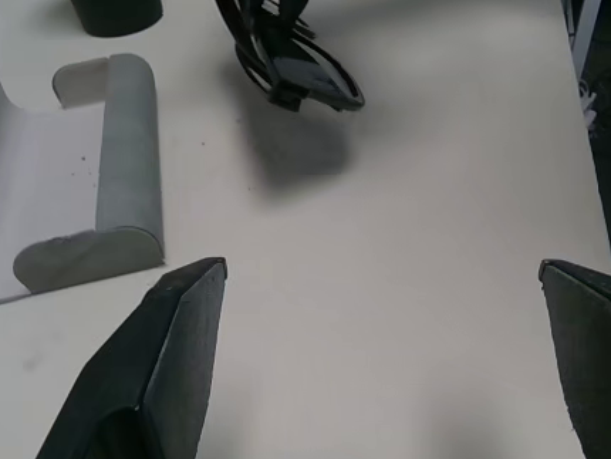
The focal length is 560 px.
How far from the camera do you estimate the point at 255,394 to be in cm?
18.6

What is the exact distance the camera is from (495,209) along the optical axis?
0.771 ft

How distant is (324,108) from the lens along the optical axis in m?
0.309

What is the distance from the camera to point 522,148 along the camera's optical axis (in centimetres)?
26.2

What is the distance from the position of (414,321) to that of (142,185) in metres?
0.131

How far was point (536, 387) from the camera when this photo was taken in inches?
6.83

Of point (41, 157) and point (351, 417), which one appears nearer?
point (351, 417)

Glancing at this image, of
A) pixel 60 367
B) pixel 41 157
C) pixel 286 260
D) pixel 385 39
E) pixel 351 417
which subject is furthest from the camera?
pixel 385 39

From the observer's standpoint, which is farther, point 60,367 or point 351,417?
point 60,367

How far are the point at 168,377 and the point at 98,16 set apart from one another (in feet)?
1.210

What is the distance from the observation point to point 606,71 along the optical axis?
65.37 inches

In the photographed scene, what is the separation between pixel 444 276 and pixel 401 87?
14.3 centimetres

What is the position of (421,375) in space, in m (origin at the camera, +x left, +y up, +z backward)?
(-0.039, -0.049, -0.183)

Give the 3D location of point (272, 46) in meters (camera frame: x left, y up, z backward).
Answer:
(0.013, 0.075, -0.230)

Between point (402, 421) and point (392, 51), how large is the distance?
24.6 cm

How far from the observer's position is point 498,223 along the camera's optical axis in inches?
9.00

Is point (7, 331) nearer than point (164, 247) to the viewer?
Yes

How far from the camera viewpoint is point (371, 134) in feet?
0.938

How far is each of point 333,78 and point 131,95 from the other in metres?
0.114

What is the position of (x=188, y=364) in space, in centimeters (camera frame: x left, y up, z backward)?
(2.0, -2.4, -9.8)

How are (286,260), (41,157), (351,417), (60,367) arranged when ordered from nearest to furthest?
(351,417), (60,367), (286,260), (41,157)

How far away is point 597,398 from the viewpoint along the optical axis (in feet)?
0.298

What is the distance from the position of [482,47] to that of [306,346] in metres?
0.234
